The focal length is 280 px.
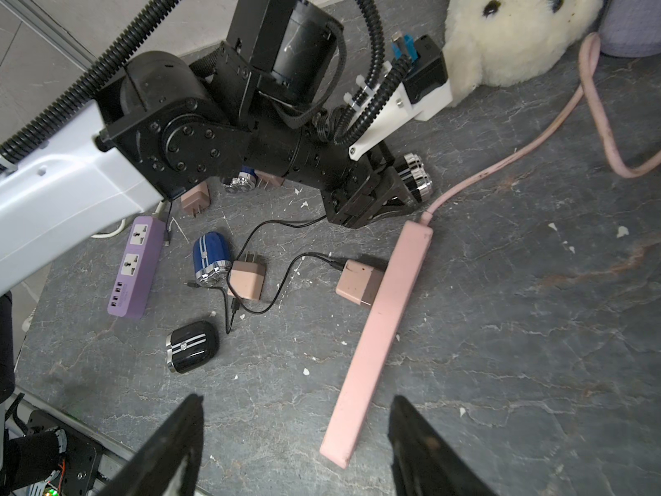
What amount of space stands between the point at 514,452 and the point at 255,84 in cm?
34.2

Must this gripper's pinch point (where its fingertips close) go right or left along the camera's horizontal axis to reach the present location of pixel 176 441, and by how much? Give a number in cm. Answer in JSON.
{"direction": "left", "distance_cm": 2.8}

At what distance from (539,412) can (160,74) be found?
376 mm

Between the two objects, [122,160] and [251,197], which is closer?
[122,160]

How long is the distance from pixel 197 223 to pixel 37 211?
316 mm

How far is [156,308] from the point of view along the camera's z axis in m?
0.42

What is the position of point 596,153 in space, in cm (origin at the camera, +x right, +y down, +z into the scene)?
(26.0, -8.7, 30.7)

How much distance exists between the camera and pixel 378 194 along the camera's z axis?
0.27m

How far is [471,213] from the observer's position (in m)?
0.32

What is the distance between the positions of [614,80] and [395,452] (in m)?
0.41

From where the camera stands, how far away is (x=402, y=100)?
0.22 meters

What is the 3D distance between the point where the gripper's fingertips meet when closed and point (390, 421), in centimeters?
3.1

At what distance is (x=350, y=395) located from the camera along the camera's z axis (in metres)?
0.27

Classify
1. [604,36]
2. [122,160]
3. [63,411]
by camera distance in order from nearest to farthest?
[122,160]
[604,36]
[63,411]

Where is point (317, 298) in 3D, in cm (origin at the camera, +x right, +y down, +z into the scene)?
(-1.9, 5.9, 34.7)

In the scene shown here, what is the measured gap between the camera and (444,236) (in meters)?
0.33

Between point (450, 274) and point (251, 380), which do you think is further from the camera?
point (251, 380)

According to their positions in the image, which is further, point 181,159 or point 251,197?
point 251,197

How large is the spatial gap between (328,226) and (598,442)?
303mm

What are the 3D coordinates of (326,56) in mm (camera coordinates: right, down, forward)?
(-4, -115, 179)

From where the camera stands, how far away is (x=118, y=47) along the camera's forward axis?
0.447ft

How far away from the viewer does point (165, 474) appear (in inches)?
2.29

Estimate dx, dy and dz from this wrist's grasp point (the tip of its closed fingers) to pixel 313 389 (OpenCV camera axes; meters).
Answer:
(-0.011, 0.101, 0.224)

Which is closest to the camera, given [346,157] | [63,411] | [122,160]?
[122,160]

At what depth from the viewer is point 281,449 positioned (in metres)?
0.31

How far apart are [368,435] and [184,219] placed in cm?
40.1

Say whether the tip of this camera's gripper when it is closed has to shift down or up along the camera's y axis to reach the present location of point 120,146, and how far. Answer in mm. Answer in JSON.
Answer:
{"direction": "up", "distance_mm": 101}
